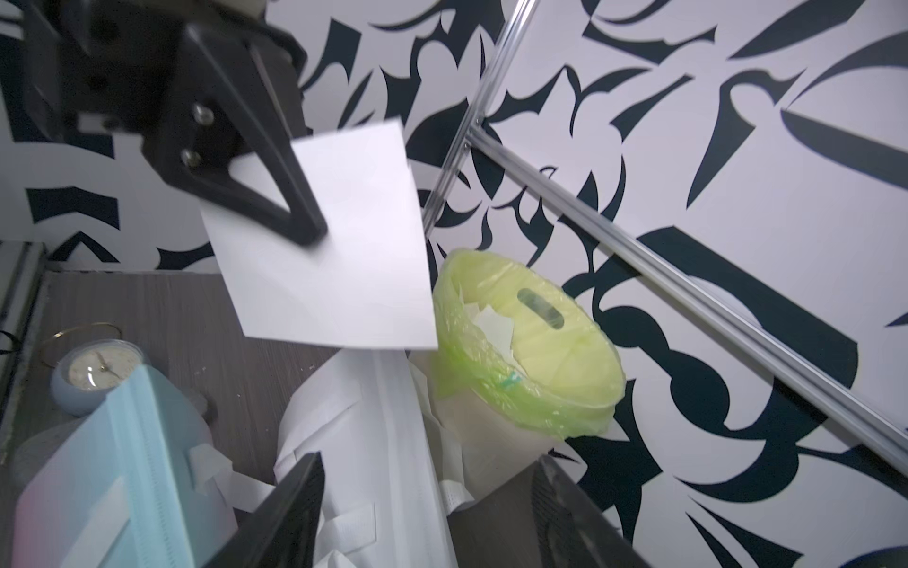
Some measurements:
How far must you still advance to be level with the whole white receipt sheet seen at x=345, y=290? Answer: 6.2 cm
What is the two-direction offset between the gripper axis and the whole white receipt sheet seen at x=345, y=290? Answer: left by 4.2 cm / up by 2.3 cm
